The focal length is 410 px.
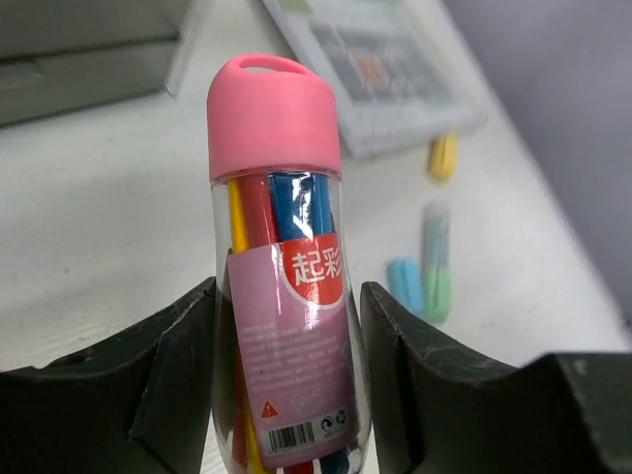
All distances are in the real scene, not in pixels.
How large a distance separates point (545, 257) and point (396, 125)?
10.20 inches

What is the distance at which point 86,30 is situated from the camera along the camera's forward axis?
0.210 m

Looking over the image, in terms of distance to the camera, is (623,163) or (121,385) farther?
(623,163)

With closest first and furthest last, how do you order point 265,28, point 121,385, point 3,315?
point 121,385, point 3,315, point 265,28

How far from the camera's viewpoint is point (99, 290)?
0.747ft

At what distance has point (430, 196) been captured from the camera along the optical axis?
16.69 inches

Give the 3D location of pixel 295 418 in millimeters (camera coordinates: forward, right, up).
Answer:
(108, -6, -49)

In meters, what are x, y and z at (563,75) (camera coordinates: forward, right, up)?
(0.546, 0.330, 0.216)

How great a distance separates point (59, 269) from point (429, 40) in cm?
52.4

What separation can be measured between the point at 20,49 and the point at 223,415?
203 mm

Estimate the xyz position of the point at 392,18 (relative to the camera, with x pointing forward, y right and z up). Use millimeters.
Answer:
(517, 97, 277)

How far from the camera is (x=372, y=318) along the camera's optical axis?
0.404ft

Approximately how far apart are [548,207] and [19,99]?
0.588 meters

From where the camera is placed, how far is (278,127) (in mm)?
120

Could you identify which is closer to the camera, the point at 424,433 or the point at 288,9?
the point at 424,433

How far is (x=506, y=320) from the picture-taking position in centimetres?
41.4

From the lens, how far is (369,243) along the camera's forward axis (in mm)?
353

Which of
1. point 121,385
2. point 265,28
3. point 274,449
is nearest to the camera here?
point 121,385

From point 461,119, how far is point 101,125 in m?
0.415

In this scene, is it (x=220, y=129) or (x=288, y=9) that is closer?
(x=220, y=129)

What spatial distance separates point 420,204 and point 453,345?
13.19 inches

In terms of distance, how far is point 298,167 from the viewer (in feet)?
0.394

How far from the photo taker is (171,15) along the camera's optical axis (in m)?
0.233
